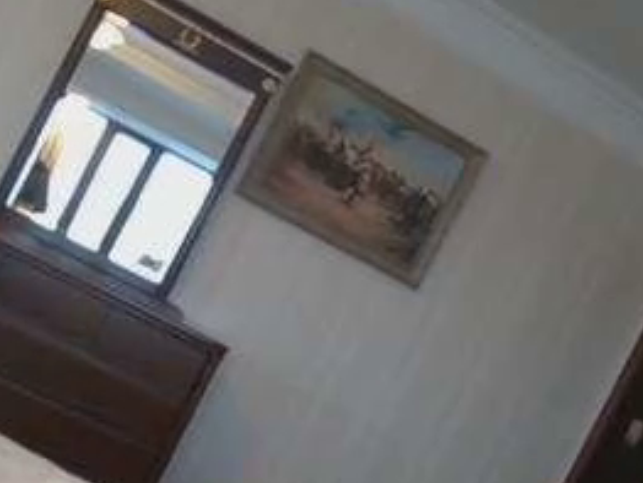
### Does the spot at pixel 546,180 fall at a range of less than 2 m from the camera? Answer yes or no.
No

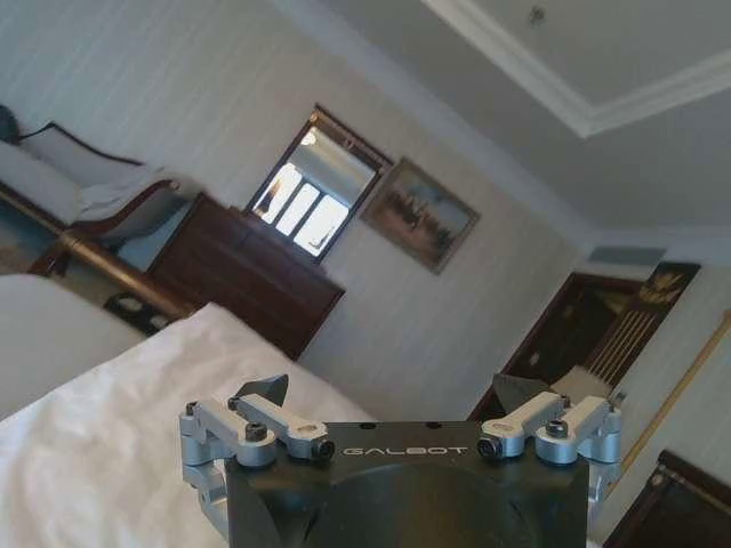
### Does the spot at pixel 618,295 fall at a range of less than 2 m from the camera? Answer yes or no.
No

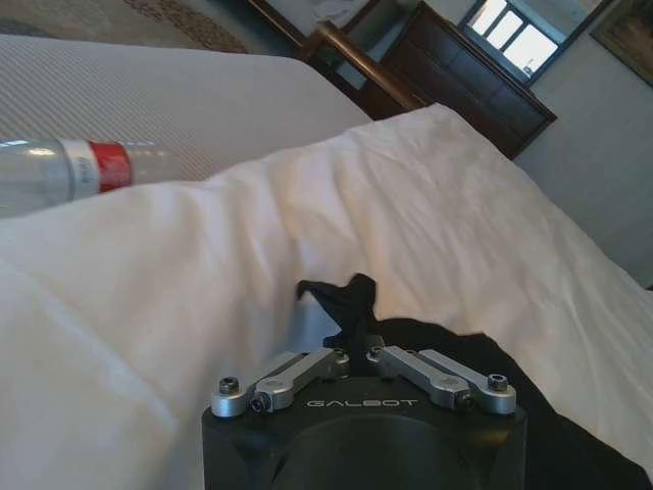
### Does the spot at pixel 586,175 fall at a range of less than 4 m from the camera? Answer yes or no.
Yes

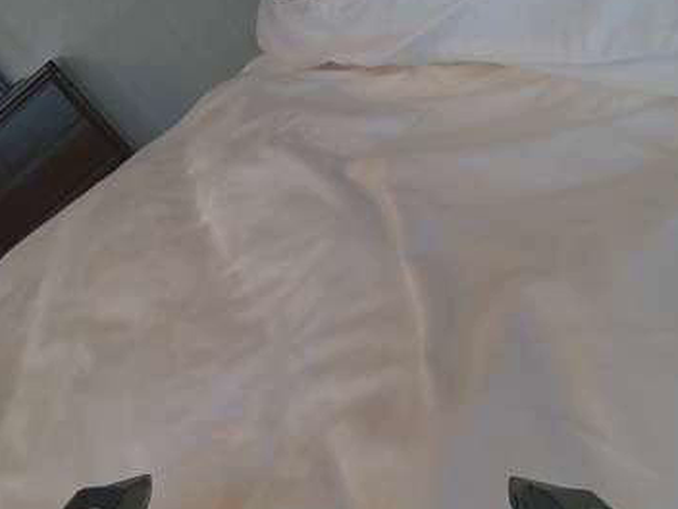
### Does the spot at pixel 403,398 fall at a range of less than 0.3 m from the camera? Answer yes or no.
No

